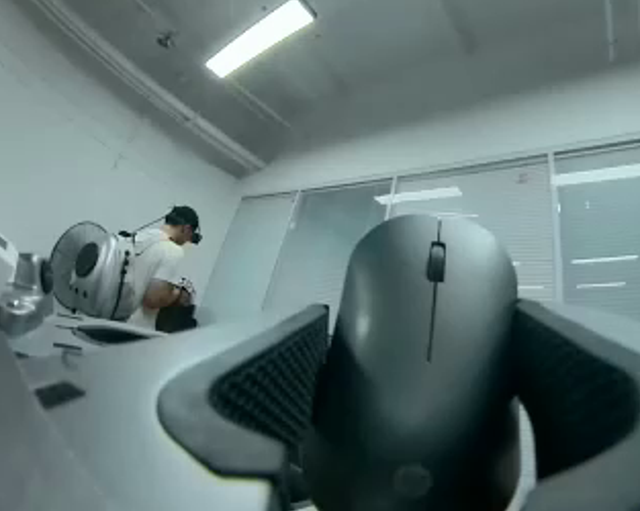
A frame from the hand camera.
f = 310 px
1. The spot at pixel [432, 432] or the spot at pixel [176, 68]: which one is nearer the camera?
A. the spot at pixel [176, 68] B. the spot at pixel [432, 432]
B.
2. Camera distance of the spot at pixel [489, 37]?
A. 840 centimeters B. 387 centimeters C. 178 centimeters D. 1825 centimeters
C.
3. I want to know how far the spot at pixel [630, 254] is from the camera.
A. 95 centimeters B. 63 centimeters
A.
